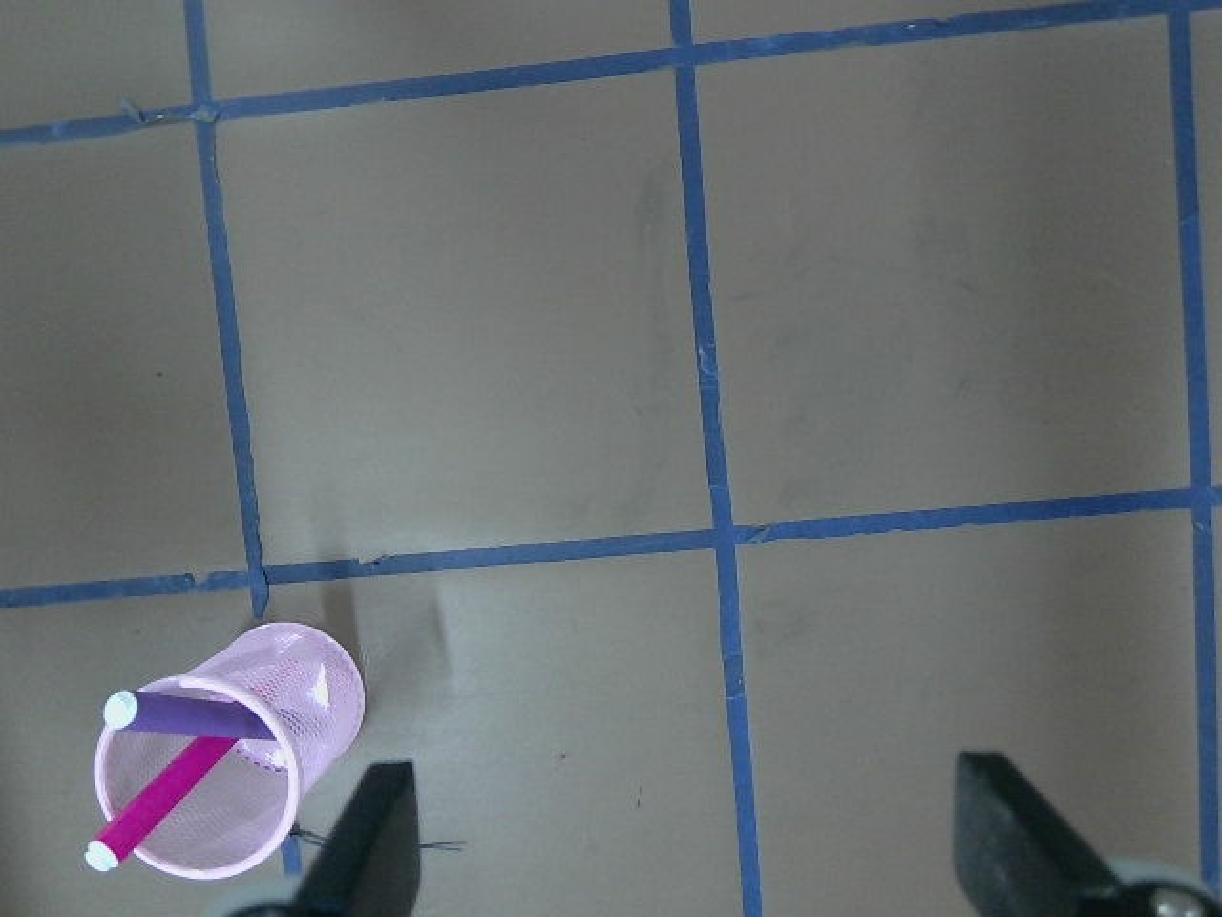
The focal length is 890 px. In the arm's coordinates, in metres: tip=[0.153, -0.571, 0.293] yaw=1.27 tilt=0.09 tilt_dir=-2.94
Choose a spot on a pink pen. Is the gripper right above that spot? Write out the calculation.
Pink pen: pixel (201, 755)
Where the gripper would land: (669, 559)
Gap right in the image ≈ -0.211 m
Gap up in the image ≈ -0.076 m
Image right, in the arm's axes = (cos(yaw), sin(yaw)) = (cos(1.27), sin(1.27)) = (0.296, 0.955)
Image up, in the arm's axes = (-sin(yaw), cos(yaw)) = (-0.955, 0.296)
Move = gap right × image right + gap up × image up = -0.211 × (0.296, 0.955) + (-0.076) × (-0.955, 0.296) = (0.010, -0.224) m
New position = tip + move = (0.153, -0.571) + (0.010, -0.224) = (0.163, -0.795) m
Length of the move = √(0.010² + (-0.224)²) = 0.224 m
Lined up (within 0.02 m)? 0.224 ≥ 0.02, so no
